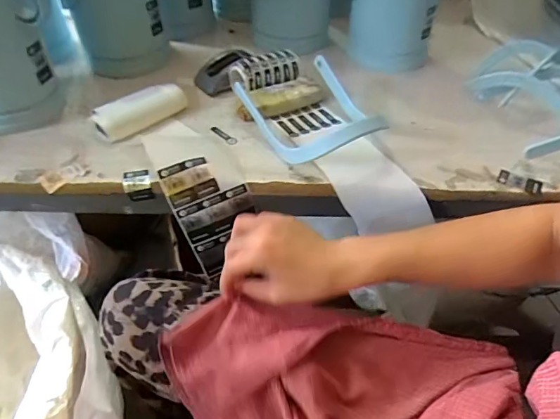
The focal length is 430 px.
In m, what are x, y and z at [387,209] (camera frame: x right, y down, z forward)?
(0.145, 0.000, 0.573)

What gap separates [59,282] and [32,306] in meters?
0.044

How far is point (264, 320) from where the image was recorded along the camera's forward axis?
0.442 metres

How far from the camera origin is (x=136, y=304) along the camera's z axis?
0.455 meters

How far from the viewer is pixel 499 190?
0.560 m

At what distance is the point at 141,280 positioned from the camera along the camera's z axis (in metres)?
0.476

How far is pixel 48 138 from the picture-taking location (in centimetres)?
61.2

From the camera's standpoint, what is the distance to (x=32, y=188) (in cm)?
54.4

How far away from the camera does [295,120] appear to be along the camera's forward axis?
66.4 cm

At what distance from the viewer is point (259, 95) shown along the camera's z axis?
0.654 meters

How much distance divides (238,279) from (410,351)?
19.8 centimetres

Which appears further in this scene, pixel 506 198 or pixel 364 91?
pixel 364 91

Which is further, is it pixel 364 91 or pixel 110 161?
pixel 364 91

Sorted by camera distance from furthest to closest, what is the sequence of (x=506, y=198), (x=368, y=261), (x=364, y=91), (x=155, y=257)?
(x=155, y=257), (x=364, y=91), (x=506, y=198), (x=368, y=261)

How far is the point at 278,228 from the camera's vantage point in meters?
0.425

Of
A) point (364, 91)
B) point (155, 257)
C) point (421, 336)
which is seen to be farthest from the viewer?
point (155, 257)

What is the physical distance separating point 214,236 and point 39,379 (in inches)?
9.96

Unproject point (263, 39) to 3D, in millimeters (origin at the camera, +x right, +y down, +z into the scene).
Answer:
(-32, -330, 824)

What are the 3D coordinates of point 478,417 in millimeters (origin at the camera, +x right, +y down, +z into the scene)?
(169, 178, 363)

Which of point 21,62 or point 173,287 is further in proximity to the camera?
point 21,62

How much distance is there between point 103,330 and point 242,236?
18.3 cm

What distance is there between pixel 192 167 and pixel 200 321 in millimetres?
204

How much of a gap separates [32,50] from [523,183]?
0.691 meters
